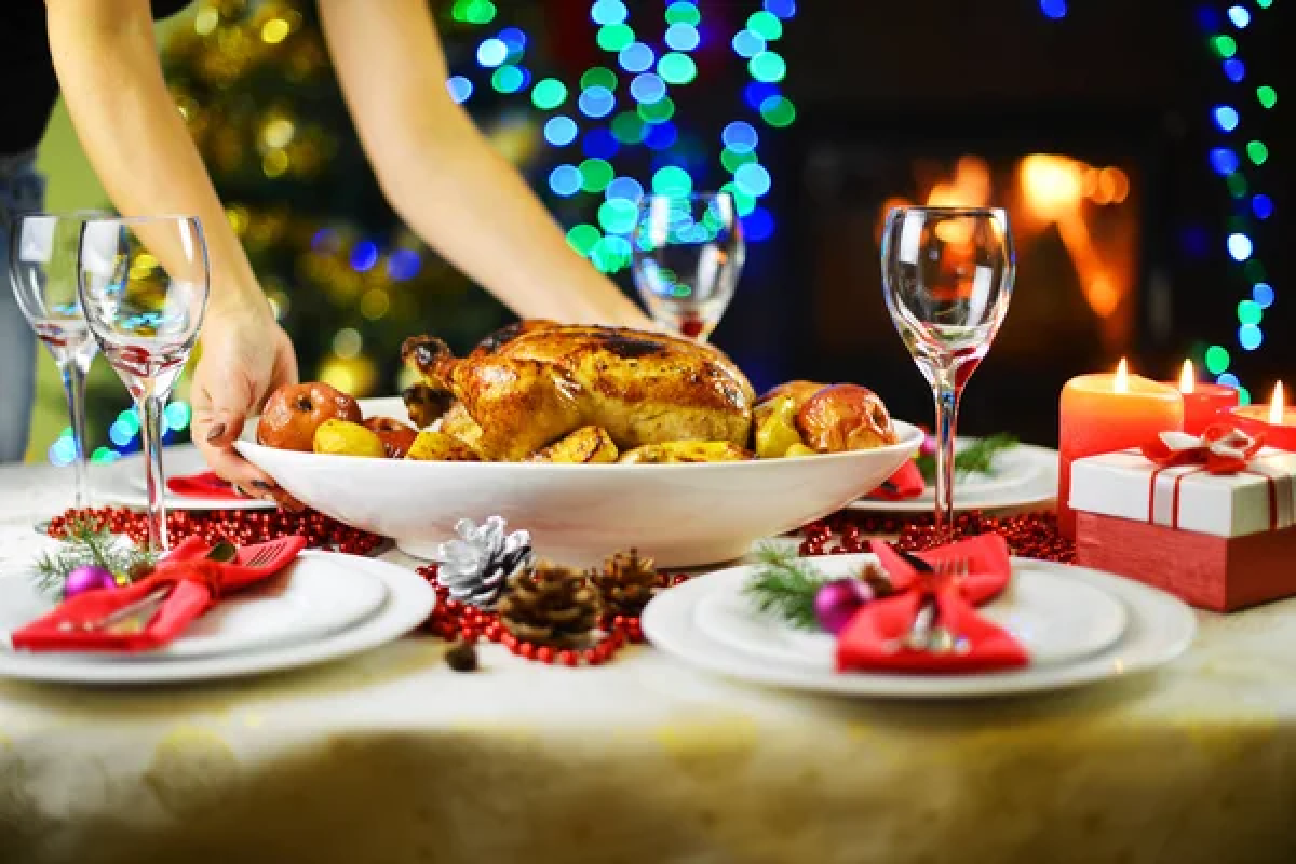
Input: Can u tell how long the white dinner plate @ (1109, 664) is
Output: 0.26m
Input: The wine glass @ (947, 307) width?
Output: 0.07m
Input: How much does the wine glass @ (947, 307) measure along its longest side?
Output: 0.19m
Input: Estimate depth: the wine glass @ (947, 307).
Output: 1.26m
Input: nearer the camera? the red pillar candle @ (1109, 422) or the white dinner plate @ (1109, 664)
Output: the white dinner plate
